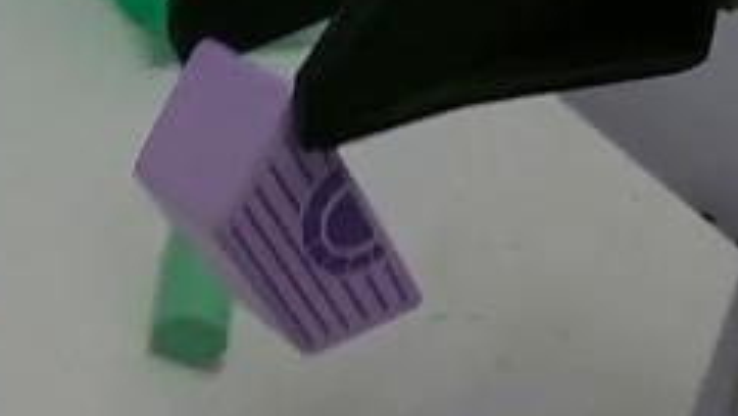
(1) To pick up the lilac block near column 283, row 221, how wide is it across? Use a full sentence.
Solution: Measured across, the lilac block near column 283, row 221 comes to 2.7 cm.
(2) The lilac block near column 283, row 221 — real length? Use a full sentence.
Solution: The object referred to as the lilac block near column 283, row 221 is roughly 5.3 cm long.
